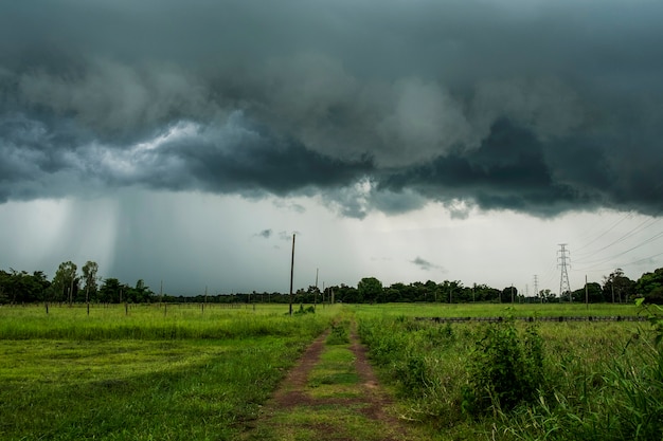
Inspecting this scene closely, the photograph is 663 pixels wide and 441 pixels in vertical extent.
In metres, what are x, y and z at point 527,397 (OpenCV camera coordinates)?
(3.39, 3.05, 8.01)

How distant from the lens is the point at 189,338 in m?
30.4

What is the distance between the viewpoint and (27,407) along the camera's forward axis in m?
10.3

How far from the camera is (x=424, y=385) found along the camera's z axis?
35.2 feet

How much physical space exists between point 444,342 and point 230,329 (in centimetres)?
1589

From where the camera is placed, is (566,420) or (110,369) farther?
(110,369)

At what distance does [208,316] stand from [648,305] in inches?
1523

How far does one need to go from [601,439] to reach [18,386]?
14607 mm

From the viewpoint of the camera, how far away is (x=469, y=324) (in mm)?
37188

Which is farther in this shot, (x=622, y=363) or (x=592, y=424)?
(x=622, y=363)

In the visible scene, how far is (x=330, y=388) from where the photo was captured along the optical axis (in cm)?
1208

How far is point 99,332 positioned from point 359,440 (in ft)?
89.8

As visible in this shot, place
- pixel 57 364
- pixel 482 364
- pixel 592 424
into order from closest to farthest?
pixel 592 424 → pixel 482 364 → pixel 57 364

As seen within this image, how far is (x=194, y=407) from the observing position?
366 inches

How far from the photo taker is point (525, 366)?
8.06m

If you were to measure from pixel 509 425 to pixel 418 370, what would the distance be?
4.23 metres

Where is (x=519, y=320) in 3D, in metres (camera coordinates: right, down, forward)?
(15.63, 8.37, 38.59)

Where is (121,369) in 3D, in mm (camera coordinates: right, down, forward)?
(-7587, 5390, 16750)

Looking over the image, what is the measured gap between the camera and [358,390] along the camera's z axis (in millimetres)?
11828

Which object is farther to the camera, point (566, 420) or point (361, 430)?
point (361, 430)

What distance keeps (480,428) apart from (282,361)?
10587mm

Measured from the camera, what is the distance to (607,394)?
589 centimetres

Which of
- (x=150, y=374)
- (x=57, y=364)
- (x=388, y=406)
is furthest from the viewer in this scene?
(x=57, y=364)
